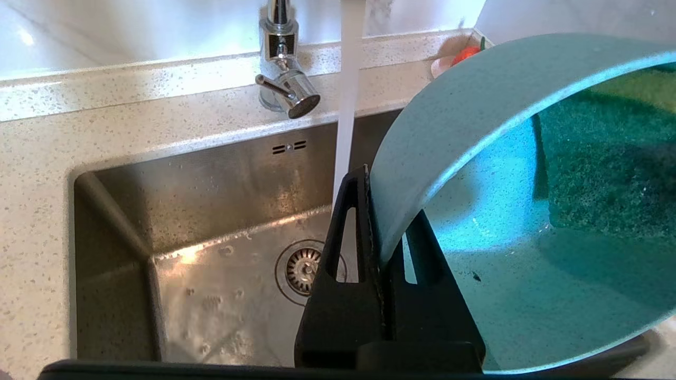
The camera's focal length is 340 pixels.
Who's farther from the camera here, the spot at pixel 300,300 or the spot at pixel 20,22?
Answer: The spot at pixel 300,300
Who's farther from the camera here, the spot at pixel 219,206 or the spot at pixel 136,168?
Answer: The spot at pixel 219,206
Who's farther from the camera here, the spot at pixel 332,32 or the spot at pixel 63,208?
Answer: The spot at pixel 332,32
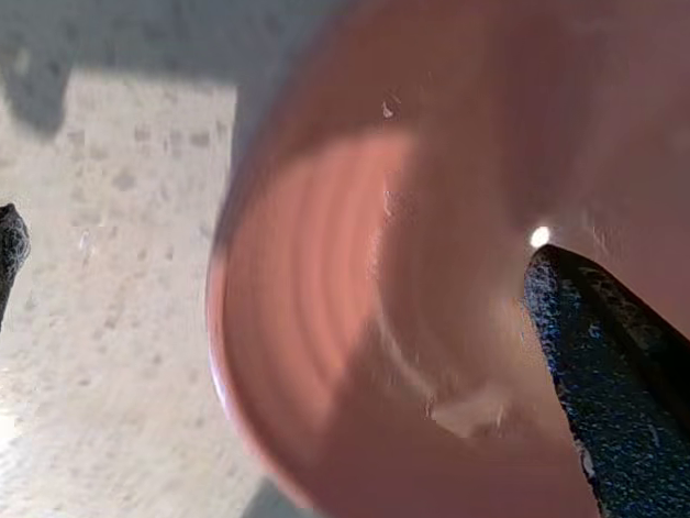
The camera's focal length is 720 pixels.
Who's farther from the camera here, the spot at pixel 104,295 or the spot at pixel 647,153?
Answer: The spot at pixel 104,295
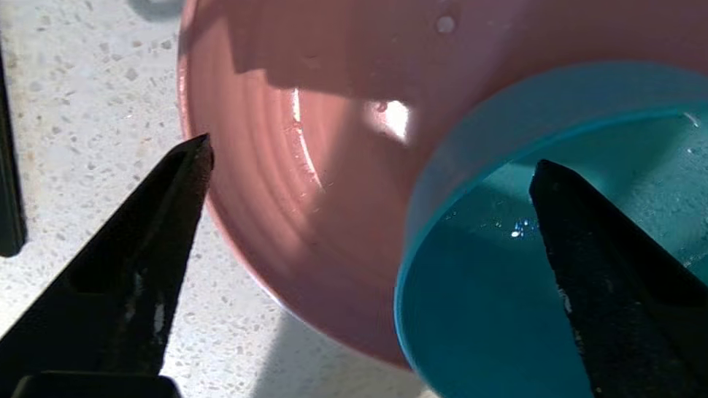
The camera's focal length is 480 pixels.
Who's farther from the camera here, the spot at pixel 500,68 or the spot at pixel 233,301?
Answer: The spot at pixel 233,301
